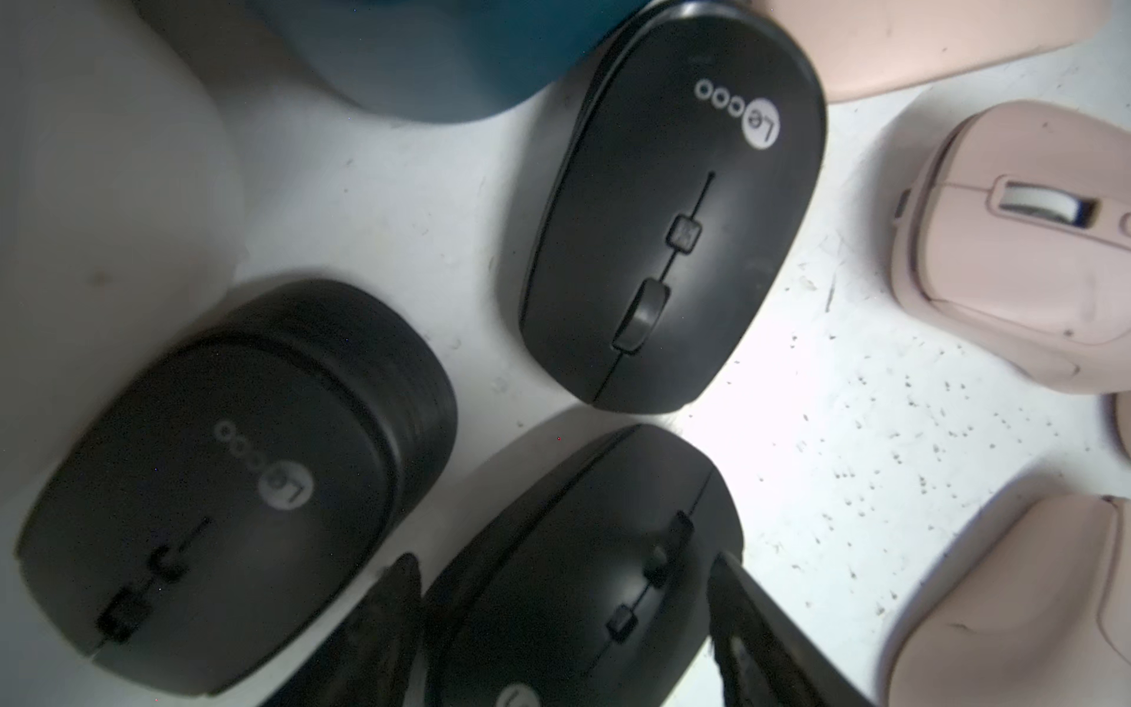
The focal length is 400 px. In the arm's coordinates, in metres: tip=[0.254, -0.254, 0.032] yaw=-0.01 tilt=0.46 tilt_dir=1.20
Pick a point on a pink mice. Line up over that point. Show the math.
Pink mice: pixel (1009, 245)
Where the gripper would land: (551, 528)
Gap right in the image ≈ 0.115 m
Gap up in the image ≈ 0.073 m
Image right, in the arm's axes = (cos(yaw), sin(yaw)) = (cos(-0.01), sin(-0.01)) = (1.000, -0.010)
Image up, in the arm's axes = (-sin(yaw), cos(yaw)) = (0.010, 1.000)
Move = gap right * image right + gap up * image up = 0.115 * (1.000, -0.010) + 0.073 * (0.010, 1.000) = (0.116, 0.072) m
Target = tip + move = (0.254, -0.254) + (0.116, 0.072) = (0.370, -0.182) m
Length of the move = sqrt(0.116^2 + 0.072^2) = 0.137 m
Lined up before the move (within 0.02 m)? 0.137 >= 0.02, so no
